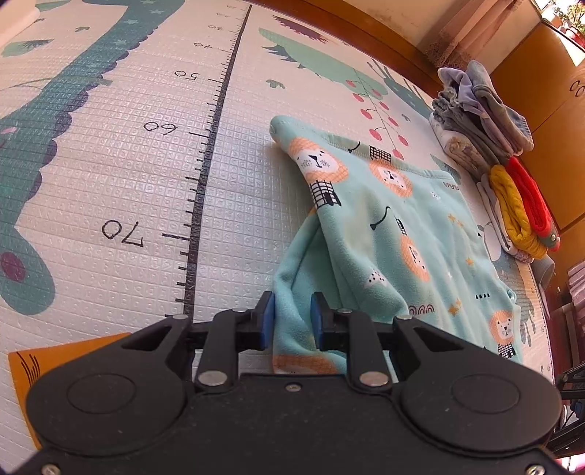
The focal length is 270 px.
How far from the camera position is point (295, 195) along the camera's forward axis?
23.0 cm

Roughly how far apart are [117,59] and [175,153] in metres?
0.18

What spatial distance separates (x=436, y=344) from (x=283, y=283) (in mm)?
107

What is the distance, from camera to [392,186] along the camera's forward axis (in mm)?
294

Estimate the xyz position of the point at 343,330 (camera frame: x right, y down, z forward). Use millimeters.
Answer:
(19, 36, 98)

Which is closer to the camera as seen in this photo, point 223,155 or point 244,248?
point 244,248

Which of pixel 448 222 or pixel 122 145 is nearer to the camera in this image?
pixel 122 145

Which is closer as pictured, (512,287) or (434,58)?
(512,287)

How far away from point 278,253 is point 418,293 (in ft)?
0.39

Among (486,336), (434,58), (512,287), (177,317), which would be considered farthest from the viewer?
(434,58)

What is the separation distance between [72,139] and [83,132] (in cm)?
1.2

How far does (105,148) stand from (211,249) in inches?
4.69

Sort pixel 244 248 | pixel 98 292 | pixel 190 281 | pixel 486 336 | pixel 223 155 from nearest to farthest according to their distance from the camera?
pixel 98 292 → pixel 190 281 → pixel 244 248 → pixel 223 155 → pixel 486 336

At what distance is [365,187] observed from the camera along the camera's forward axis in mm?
210

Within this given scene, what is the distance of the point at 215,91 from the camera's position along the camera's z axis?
255 mm

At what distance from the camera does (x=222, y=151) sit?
217 millimetres

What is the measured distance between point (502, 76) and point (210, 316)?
2.01 metres

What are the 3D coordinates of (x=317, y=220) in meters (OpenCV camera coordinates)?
(0.017, -0.011, 0.191)

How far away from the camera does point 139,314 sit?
13.0 cm

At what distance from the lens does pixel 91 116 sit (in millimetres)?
170

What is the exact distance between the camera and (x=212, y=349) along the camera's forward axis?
7.2 cm

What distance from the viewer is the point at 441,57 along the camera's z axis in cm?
107.2

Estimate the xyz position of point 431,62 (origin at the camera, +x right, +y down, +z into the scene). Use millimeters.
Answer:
(760, -952, 1134)
